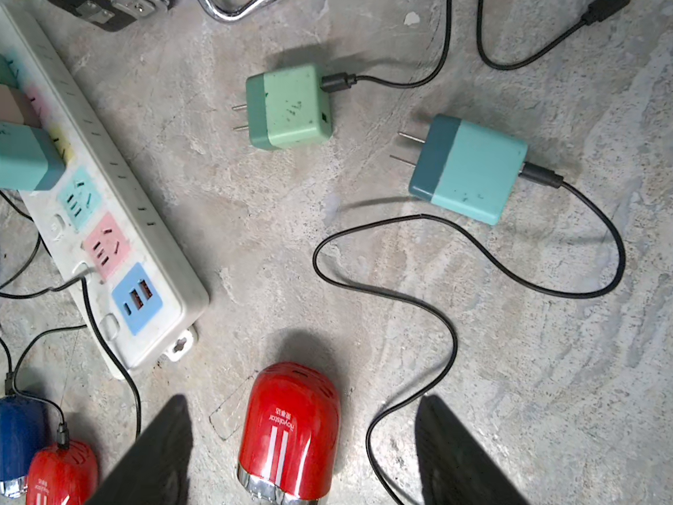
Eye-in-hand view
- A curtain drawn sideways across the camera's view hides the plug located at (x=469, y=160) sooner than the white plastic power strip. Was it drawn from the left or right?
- Right
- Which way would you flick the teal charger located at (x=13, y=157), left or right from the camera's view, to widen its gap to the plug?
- Left
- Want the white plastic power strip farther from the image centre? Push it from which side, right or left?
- Right
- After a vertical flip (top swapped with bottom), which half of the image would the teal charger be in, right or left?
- Left
